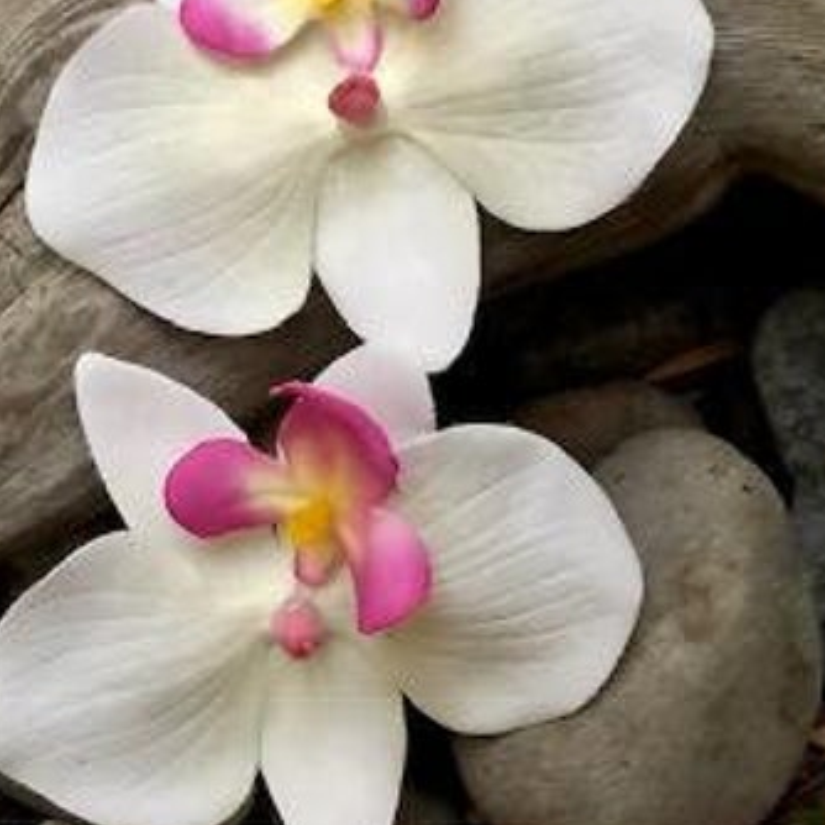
> Tell me the distance between the camera and the dark gray rock at column 673, row 682. (in inches)
21.2
> What's the depth to the surface at column 176, row 453 in inches?
20.8
> Depth to the white orchid flower at column 359, row 72, please. (in inches)
20.6
> Estimate how far the pink orchid lip at column 312, row 510 lies from the white petal at column 549, row 53 in the physical scene. (in inches)
2.8
